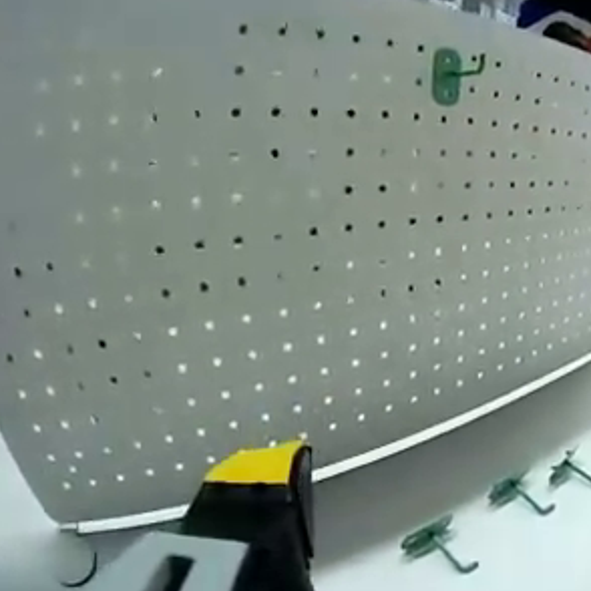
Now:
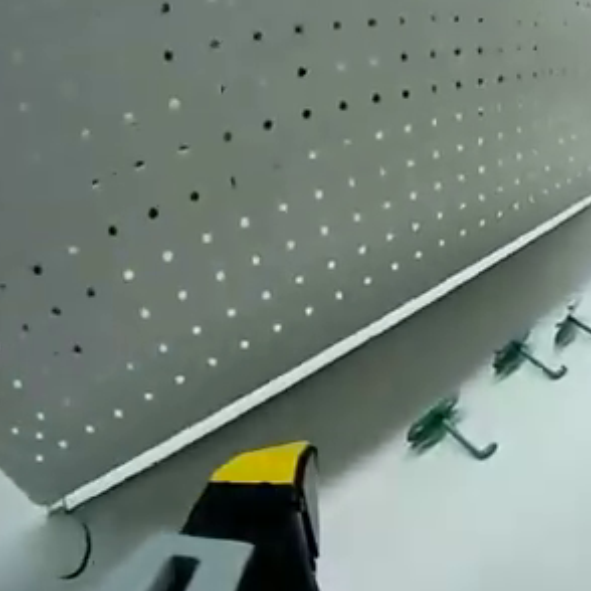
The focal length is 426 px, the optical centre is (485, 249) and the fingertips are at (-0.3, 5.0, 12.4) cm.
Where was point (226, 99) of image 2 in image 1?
[279, 202]
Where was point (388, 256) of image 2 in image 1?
[409, 363]
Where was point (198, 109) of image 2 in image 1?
[253, 207]
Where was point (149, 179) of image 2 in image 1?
[203, 258]
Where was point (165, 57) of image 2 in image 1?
[229, 156]
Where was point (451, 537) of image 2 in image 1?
out of view
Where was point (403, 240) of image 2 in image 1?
[424, 350]
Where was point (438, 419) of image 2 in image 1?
[430, 536]
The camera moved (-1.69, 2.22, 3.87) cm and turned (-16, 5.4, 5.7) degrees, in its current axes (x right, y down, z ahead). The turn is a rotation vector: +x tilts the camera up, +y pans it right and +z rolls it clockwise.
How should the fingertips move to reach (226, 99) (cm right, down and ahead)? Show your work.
In image 1: (279, 202)
Lens distortion: too large to triangulate
Estimated depth: about 18.6 cm
Right of the camera: about -13.8 cm
Down from the camera: about -8.0 cm
From the fingertips = (right, down, depth) - fingertips = (-13.8, -8.0, 18.6) - (-0.3, 5.0, 12.4) = (-13.5, -13.0, 6.2) cm
Between the fingers? no
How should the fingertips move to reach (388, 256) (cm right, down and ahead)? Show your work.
In image 1: (409, 363)
Lens distortion: too large to triangulate
Estimated depth: about 31.7 cm
Right of the camera = (x - centre x) * depth / focal length = (388 - 485) * 31.7 / 426 = -7.2 cm
Down from the camera = (y - centre y) * depth / focal length = (256 - 249) * 31.7 / 426 = 0.5 cm
From the fingertips = (right, down, depth) - fingertips = (-7.2, 0.5, 31.7) - (-0.3, 5.0, 12.4) = (-6.9, -4.5, 19.3) cm
Between the fingers? no
